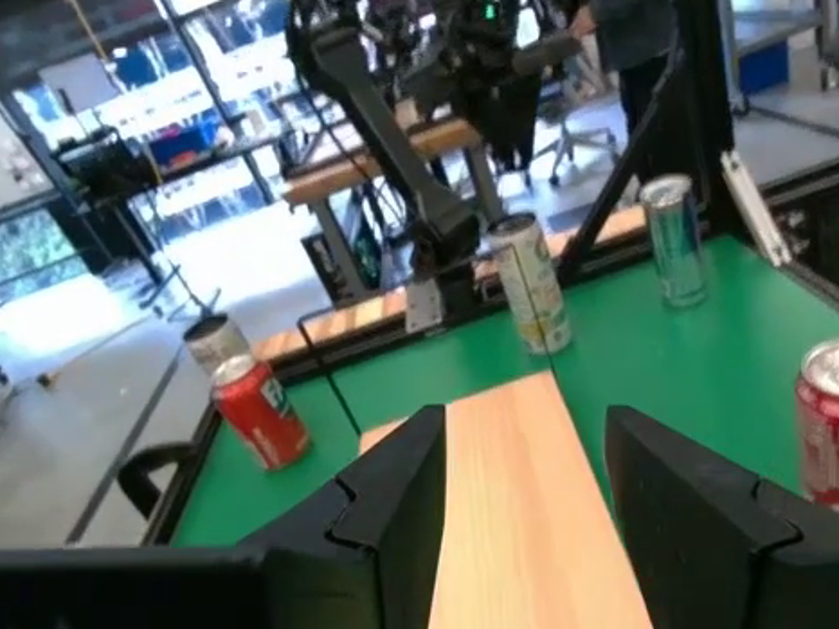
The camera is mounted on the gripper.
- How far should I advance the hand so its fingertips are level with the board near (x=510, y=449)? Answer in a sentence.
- The axial distance from the jaws to the board near (x=510, y=449) is 13.2 inches.
